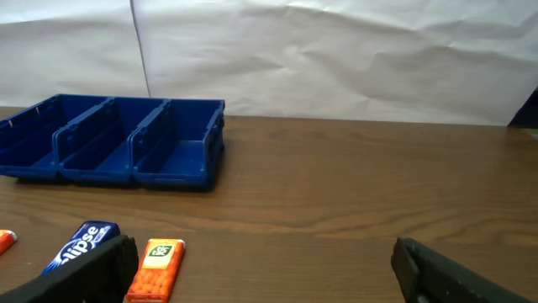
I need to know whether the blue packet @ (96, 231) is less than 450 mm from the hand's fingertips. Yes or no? yes
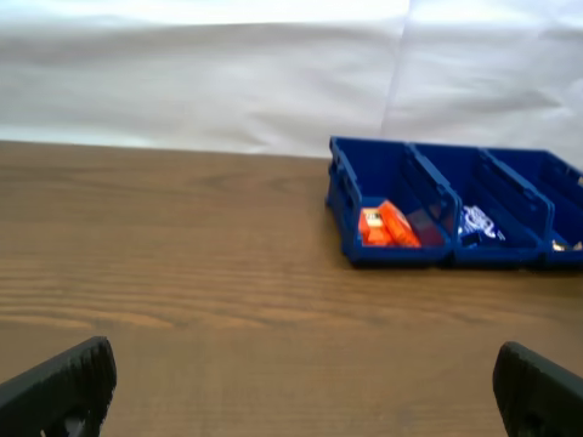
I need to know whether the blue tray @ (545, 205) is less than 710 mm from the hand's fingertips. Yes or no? yes
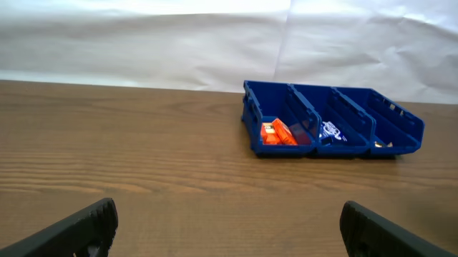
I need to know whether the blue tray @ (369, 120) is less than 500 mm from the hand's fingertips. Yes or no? yes
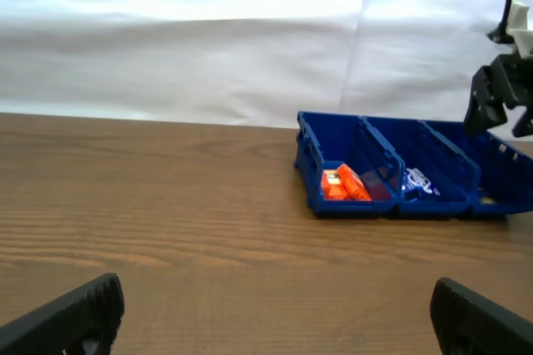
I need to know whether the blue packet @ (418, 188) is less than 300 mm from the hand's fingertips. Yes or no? no
